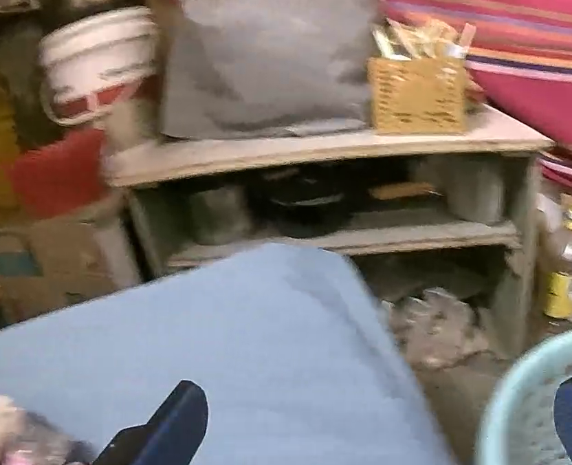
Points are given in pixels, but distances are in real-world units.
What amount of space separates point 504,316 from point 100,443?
2.744 feet

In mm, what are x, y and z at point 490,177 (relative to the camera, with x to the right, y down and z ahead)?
(365, -107, 703)

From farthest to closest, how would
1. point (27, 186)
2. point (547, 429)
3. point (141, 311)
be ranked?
point (27, 186) > point (141, 311) > point (547, 429)

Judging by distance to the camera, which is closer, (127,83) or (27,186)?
(27,186)

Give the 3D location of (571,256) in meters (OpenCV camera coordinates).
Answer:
(0.678, 0.048, 0.851)

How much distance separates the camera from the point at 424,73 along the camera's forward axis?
626 millimetres

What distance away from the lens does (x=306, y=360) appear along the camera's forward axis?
12.74 inches

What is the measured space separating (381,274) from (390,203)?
0.210m

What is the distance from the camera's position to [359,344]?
330 millimetres

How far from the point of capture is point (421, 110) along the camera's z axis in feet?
2.138

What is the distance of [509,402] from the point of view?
0.216 m

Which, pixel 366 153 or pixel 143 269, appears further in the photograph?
pixel 143 269

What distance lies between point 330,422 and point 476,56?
0.910 m

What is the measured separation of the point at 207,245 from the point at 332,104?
1.268 ft

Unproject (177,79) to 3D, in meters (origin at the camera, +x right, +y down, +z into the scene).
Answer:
(-0.249, -0.334, 0.877)

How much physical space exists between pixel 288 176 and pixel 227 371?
0.569 meters

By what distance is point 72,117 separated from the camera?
0.875 metres

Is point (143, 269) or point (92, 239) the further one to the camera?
point (143, 269)

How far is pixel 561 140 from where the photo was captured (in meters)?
0.913

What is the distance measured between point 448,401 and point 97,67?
41.90 inches

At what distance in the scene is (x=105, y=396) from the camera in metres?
0.324

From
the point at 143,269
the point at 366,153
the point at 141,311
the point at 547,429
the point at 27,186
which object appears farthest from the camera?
the point at 143,269

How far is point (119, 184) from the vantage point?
2.464 ft
